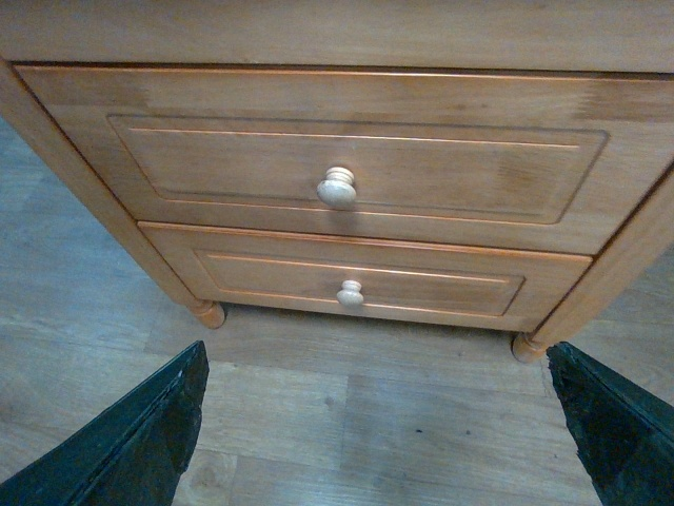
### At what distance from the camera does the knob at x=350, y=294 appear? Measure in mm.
378 mm

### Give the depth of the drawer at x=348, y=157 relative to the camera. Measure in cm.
25.7 cm

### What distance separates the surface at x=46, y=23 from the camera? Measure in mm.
207 mm

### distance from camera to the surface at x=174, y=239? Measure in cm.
36.8 cm

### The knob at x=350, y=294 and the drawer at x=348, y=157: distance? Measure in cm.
15.3 cm

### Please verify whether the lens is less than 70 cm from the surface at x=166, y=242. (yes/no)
yes

